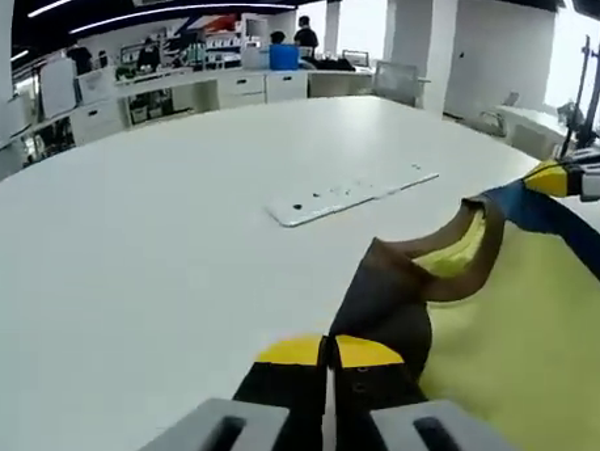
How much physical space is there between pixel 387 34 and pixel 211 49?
3.487 metres

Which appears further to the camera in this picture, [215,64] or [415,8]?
[215,64]

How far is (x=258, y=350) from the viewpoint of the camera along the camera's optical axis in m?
0.173

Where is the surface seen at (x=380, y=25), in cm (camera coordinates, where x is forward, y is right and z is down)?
(402.5, 141.9, -375.0)

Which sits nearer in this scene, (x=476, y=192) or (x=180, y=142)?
(x=476, y=192)

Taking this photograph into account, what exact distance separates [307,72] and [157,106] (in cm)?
292.5

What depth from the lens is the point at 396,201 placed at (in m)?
0.326

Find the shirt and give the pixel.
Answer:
[523, 355]

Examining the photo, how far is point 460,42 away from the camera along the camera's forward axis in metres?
3.355

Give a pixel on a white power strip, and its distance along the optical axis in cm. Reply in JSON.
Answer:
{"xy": [345, 196], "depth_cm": 33.3}

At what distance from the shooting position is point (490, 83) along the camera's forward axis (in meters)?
3.251

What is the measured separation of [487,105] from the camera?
3.465 meters

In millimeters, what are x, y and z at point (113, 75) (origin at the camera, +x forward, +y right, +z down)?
(1458, -1406, -1071)

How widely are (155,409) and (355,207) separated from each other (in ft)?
0.916

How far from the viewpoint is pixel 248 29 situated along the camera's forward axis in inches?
161.16

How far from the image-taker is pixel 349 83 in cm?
245.9

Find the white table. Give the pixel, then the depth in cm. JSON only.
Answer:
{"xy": [131, 239], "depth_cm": 26.7}

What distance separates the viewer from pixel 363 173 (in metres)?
0.386

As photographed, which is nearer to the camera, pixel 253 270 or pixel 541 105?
pixel 253 270

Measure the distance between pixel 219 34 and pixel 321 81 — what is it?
3970 millimetres
